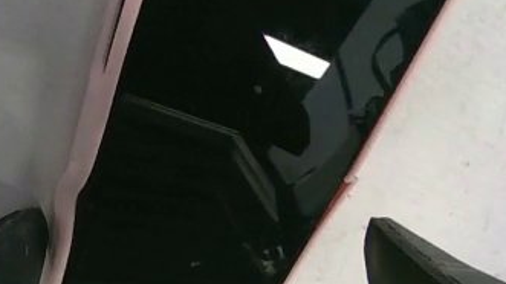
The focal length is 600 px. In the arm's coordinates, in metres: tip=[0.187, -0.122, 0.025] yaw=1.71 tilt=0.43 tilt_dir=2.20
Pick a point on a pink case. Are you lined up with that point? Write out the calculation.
Pink case: at (271, 75)
Going straight down, the gripper lands at: (190, 205)
Error right in the image ≈ 0.021 m
Error up in the image ≈ 0.034 m
Image right, in the arm's axes = (cos(yaw), sin(yaw)) = (cos(1.71), sin(1.71)) = (-0.139, 0.990)
Image up, in the arm's axes = (-sin(yaw), cos(yaw)) = (-0.990, -0.139)
Move = error right × image right + error up × image up = 0.021 × (-0.139, 0.990) + 0.034 × (-0.990, -0.139) = (-0.037, 0.016) m
New position = tip + move = (0.187, -0.122) + (-0.037, 0.016) = (0.150, -0.106) m
Length of the move = √((-0.037)² + 0.016²) = 0.040 m
Lined up (within 0.02 m)? 0.040 ≥ 0.02, so no
